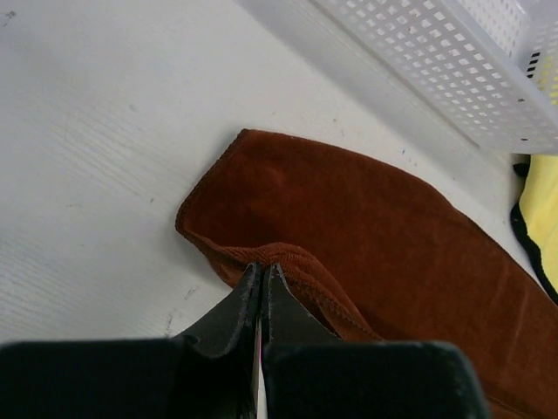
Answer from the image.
[request] Quick sanity check: the spot at (91, 68) more than 100 mm out from the camera? True or false?
[reply] True.
[request] The spot at (347, 242) — depth? A rough figure will do.
[reply] About 279 mm.
[request] I want to know how far the spot at (91, 68) is from the spot at (534, 259). A rough figure will do.
[reply] About 468 mm.
[request] depth from camera for the spot at (277, 338)
A rough figure will do.
[reply] About 74 mm.
[request] please estimate depth for the spot at (246, 397)
A rough figure will do.
[reply] About 67 mm.
[request] Work out which of the spot at (249, 45) and the spot at (534, 259) is closer to the camera.
[reply] The spot at (249, 45).
[request] The spot at (308, 86) — depth? A rough figure will do.
[reply] About 275 mm.
[request] How far from the spot at (249, 45) is the spot at (347, 242)? A rough figure will do.
[reply] About 171 mm.
